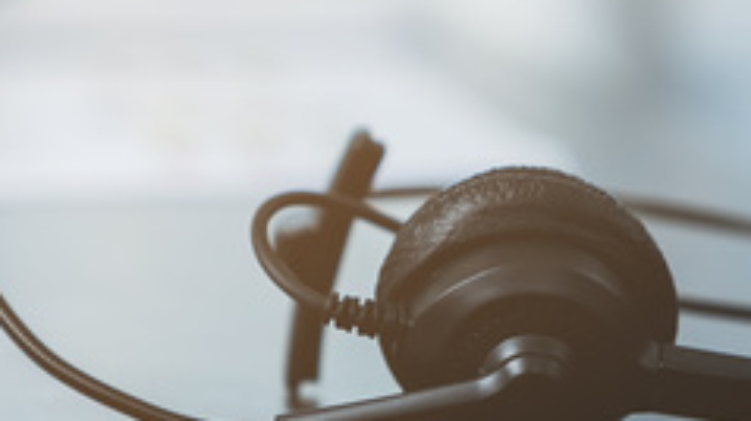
the ear cushion at x=535, y=221 longest dimension (cm)	5.1
the ear cushion at x=535, y=221 observed depth (cm)	58.5
estimated depth of the paper on desk at x=136, y=136 (cm)	94.8
the paper on desk at x=136, y=136 / the ear cushion at x=535, y=221 distance (cm)	37.3
